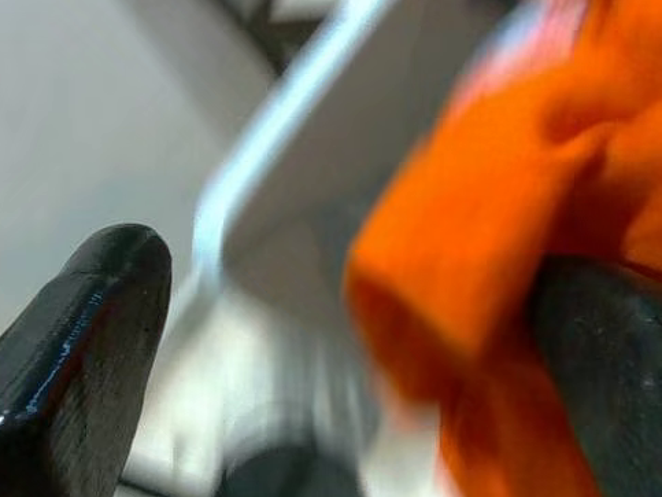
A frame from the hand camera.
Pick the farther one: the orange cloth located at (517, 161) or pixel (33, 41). pixel (33, 41)
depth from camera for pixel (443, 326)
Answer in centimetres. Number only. 9.2
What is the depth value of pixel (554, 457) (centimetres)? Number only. 9.7
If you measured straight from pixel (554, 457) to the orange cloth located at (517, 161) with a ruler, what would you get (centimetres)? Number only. 5.1
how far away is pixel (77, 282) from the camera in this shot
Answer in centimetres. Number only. 7.2
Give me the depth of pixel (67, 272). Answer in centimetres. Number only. 7.7
